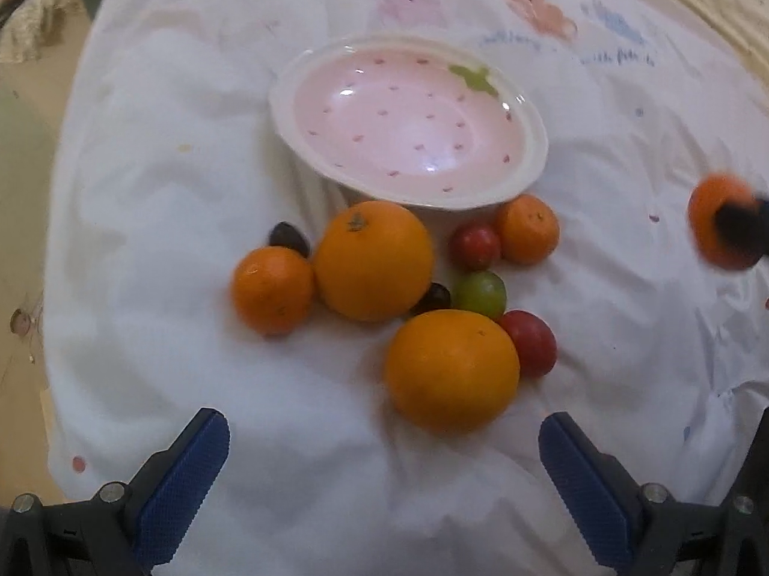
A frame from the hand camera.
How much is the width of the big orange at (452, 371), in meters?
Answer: 0.062
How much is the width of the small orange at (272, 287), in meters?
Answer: 0.041
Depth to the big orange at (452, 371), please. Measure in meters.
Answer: 0.148
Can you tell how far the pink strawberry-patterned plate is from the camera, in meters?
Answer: 0.258
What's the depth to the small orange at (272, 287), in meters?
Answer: 0.167
